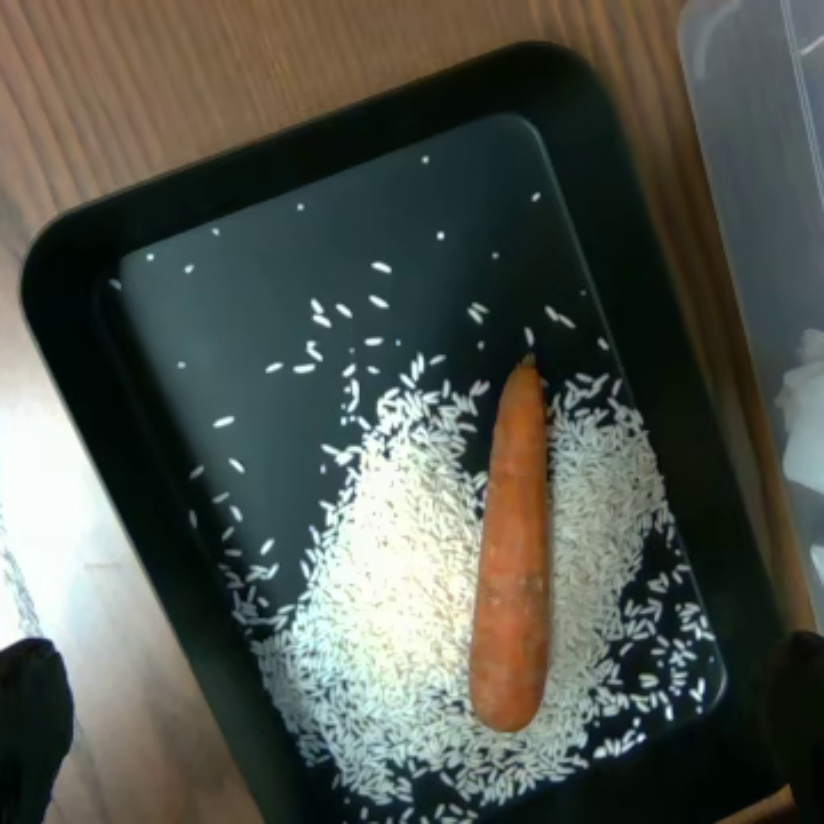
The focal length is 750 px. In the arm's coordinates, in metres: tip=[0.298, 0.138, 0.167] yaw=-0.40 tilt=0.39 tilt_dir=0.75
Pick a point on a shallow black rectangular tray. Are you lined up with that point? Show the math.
Shallow black rectangular tray: at (525, 191)
Where the gripper would land: (327, 458)
Gap right in the picture ≈ 0.072 m
Gap up in the picture ≈ 0.095 m
Picture right, in the arm's axes = (cos(yaw), sin(yaw)) = (cos(-0.40), sin(-0.40)) = (0.921, -0.389)
Picture up, in the arm's axes = (-sin(yaw), cos(yaw)) = (0.389, 0.921)
Move = gap right × picture right + gap up × picture up = 0.072 × (0.921, -0.389) + 0.095 × (0.389, 0.921) = (0.103, 0.059) m
Goal = tip + move = (0.298, 0.138) + (0.103, 0.059) = (0.401, 0.197) m
Distance to move = √(0.103² + 0.059²) = 0.119 m
Lined up (within 0.02 m)? 0.119 ≥ 0.02, so no
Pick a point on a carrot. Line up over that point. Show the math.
Carrot: at (513, 573)
Where the gripper would land: (327, 458)
Gap right in the picture ≈ 0.063 m
Gap up in the picture ≈ -0.038 m
Picture right, in the arm's axes = (cos(yaw), sin(yaw)) = (cos(-0.40), sin(-0.40)) = (0.921, -0.389)
Picture up, in the arm's axes = (-sin(yaw), cos(yaw)) = (0.389, 0.921)
Move = gap right × picture right + gap up × picture up = 0.063 × (0.921, -0.389) + (-0.038) × (0.389, 0.921) = (0.043, -0.060) m
Goal = tip + move = (0.298, 0.138) + (0.043, -0.060) = (0.341, 0.078) m
Distance to move = √(0.043² + (-0.060)²) = 0.074 m
Lined up before moving (within 0.02 m)? 0.074 ≥ 0.02, so no
